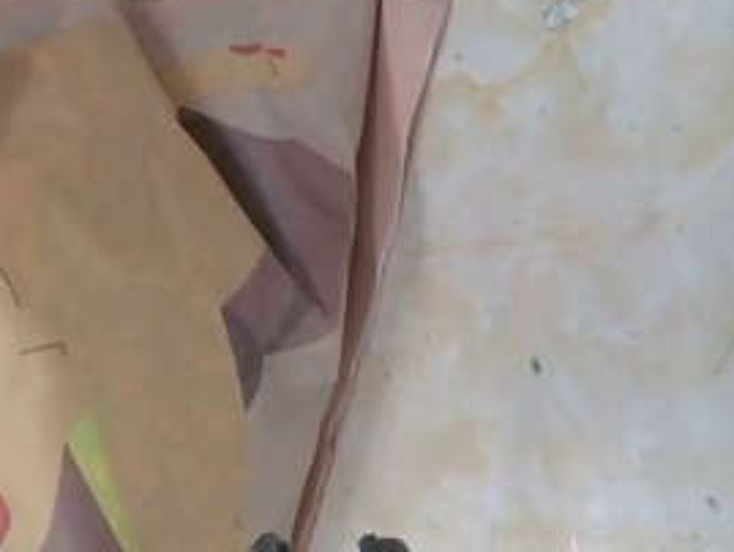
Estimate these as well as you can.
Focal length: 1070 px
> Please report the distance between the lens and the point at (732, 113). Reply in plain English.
Somewhere near 21.7 cm.
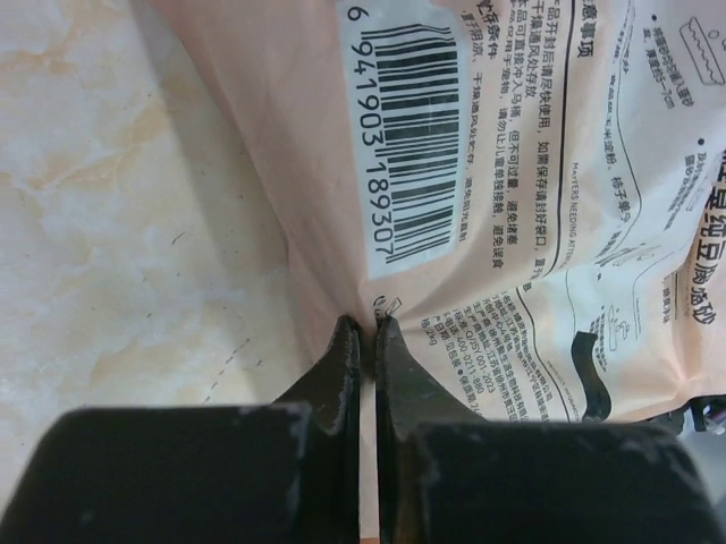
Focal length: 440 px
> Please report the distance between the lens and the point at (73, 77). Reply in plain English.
Somewhere near 13.4 cm.
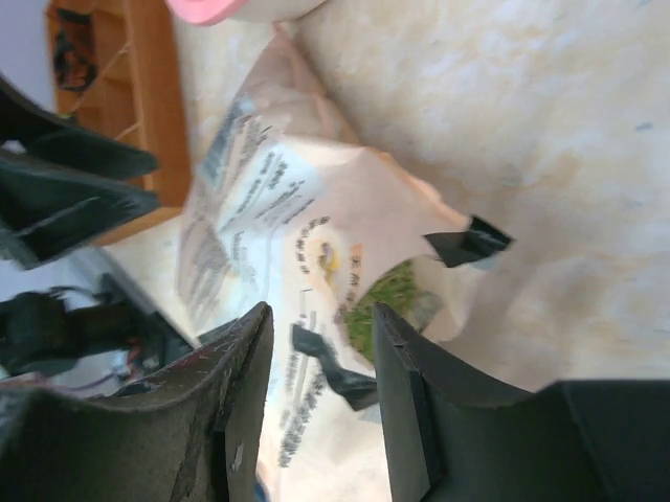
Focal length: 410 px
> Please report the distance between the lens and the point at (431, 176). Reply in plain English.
Somewhere near 25.3 cm.
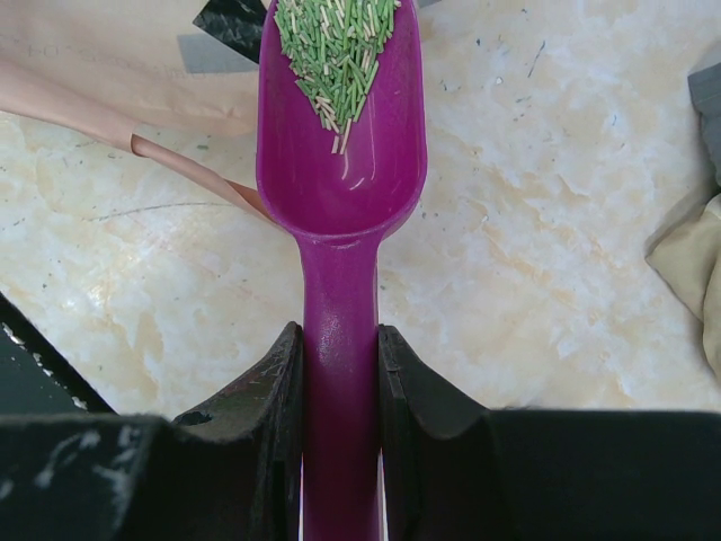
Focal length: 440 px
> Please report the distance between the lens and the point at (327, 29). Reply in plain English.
Somewhere near 16.3 cm.
